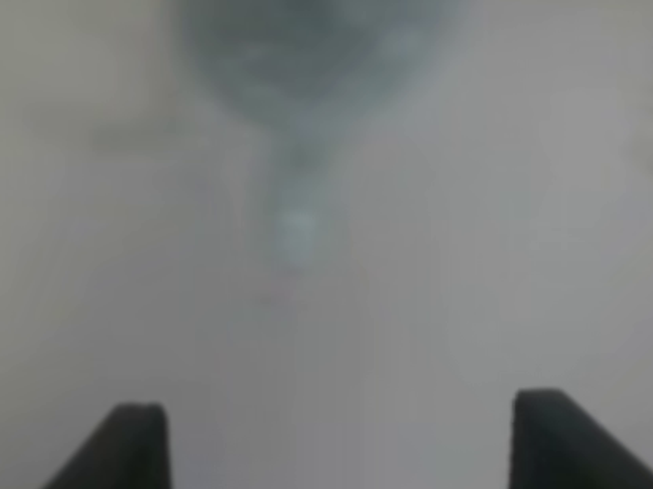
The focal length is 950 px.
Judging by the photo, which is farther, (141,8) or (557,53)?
(557,53)

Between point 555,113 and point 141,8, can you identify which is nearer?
point 141,8

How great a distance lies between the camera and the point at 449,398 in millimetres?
313

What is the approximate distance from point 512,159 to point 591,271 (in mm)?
47

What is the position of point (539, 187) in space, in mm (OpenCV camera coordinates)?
(67, -18, 305)

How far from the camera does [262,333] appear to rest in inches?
11.67

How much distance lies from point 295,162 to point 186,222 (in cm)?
3.8

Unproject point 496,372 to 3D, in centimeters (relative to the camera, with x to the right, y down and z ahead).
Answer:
(5.5, 4.1, 31.5)

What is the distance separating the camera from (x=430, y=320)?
0.307 m

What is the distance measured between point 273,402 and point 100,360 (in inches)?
2.17

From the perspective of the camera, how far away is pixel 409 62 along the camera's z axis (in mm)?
288

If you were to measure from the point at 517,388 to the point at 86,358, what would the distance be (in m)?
0.138

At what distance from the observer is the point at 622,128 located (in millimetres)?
306

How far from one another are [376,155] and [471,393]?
8.4 centimetres

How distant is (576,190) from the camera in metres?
0.307

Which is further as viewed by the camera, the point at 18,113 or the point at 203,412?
the point at 203,412

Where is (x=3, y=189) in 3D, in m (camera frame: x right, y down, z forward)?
(-0.093, -0.016, 0.272)

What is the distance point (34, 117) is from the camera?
26.9cm

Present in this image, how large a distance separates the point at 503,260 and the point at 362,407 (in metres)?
0.065

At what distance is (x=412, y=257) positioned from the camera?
0.301 meters

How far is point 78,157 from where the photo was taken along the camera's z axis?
274 millimetres
